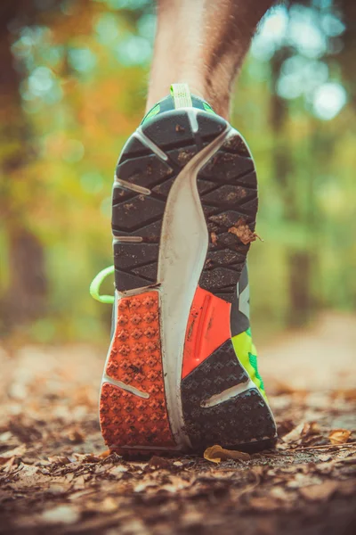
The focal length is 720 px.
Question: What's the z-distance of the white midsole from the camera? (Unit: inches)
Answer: Roughly 17.9 inches.

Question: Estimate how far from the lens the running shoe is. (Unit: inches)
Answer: Roughly 18.0 inches.

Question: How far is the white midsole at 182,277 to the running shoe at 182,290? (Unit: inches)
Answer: Roughly 0.3 inches.

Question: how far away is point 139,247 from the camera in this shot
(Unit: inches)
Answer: Roughly 17.8 inches.

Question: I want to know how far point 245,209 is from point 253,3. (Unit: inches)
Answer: Roughly 6.1 inches.

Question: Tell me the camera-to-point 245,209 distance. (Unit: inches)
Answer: Roughly 17.9 inches.

